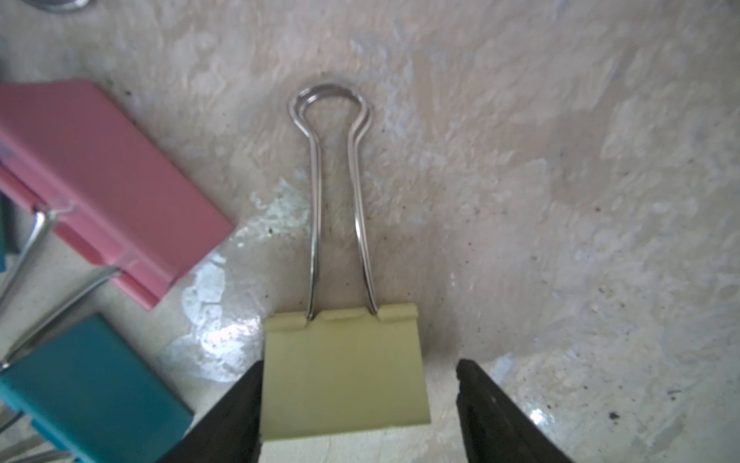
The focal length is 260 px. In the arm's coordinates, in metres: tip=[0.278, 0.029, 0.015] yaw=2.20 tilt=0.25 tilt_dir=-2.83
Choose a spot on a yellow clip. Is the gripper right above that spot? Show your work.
Yellow clip: pixel (343, 385)
Spot straight below the gripper: (367, 378)
Offset right in the picture ≈ -0.009 m
Offset up in the picture ≈ 0.009 m (as if seen from straight overhead; perspective puts the point's pixel below the landing spot)
Picture right, in the arm's axes = (cos(yaw), sin(yaw)) = (cos(2.20), sin(2.20)) = (-0.589, 0.808)
Picture up, in the arm's axes = (-sin(yaw), cos(yaw)) = (-0.808, -0.589)
Move = offset right · picture right + offset up · picture up = -0.009 · (-0.589, 0.808) + 0.009 · (-0.808, -0.589) = (-0.002, -0.013) m
Target = tip + move = (0.278, 0.029) + (-0.002, -0.013) = (0.276, 0.016) m
Length of the move = √((-0.002)² + (-0.013)²) = 0.013 m
Lined up (within 0.02 m)? 0.013 < 0.02, so yes
